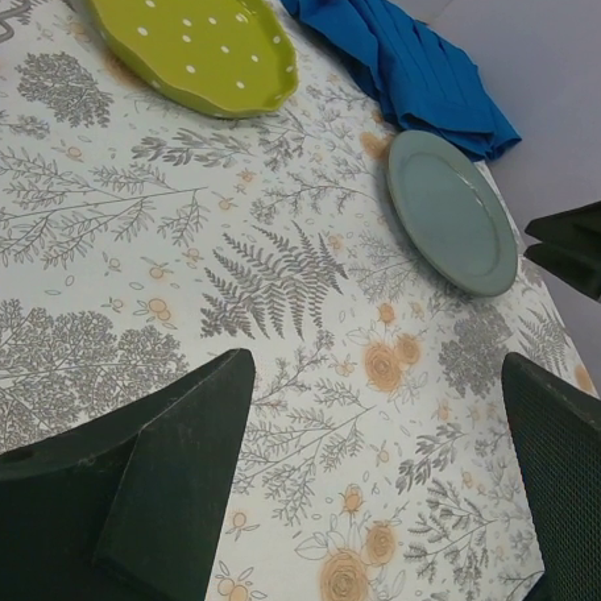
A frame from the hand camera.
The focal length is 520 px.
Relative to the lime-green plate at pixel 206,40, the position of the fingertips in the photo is lower.
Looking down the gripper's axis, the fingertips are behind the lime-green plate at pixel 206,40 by 38.6 centimetres.
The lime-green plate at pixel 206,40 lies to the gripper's left.
